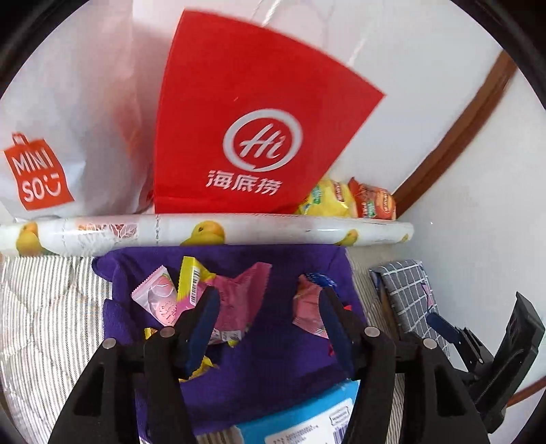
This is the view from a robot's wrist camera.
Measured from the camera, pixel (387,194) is 0.523 m away.
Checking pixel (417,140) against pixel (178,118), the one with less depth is pixel (178,118).
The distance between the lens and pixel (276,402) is 0.184 m.
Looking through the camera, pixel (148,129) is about 0.216 m away.
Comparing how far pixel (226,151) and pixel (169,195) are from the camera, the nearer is pixel (226,151).
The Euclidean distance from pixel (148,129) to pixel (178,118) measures 0.100 m.
